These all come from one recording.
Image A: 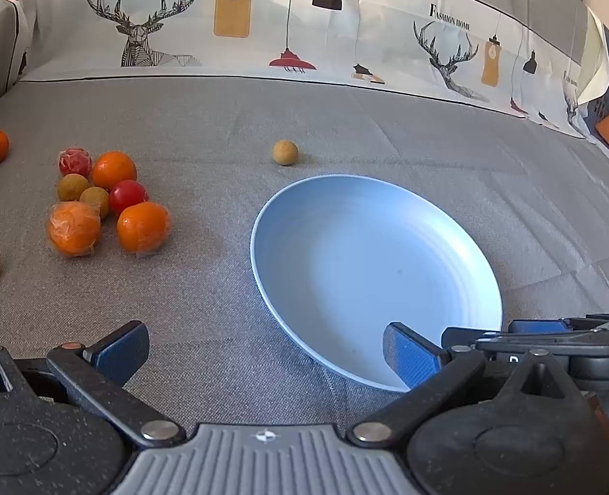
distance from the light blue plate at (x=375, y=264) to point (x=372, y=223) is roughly 5 cm
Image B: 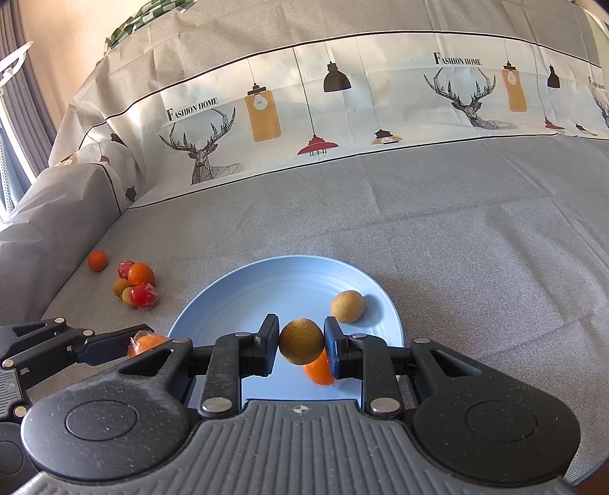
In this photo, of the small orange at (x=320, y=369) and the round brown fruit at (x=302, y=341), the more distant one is the small orange.
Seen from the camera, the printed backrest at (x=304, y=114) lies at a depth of 54 cm.
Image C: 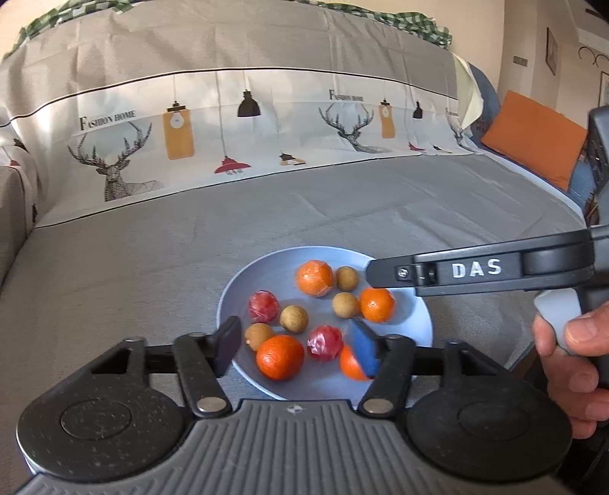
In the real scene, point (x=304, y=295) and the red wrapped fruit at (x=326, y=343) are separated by 8 cm, point to point.
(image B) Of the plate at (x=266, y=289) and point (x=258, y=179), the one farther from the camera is point (x=258, y=179).
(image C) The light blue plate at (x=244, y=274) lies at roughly 29 cm from the camera.
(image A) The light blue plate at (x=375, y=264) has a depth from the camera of 28 cm.
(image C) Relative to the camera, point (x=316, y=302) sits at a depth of 29 cm.
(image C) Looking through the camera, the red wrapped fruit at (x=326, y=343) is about 22 cm away.
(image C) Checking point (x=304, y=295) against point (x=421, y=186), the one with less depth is point (x=304, y=295).
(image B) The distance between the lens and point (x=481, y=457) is 4 cm.
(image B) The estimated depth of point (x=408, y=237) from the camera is 30 cm.
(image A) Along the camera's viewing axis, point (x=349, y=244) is 29 cm out.
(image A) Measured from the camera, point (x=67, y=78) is 39 cm away.
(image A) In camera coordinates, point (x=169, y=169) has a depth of 31 cm.
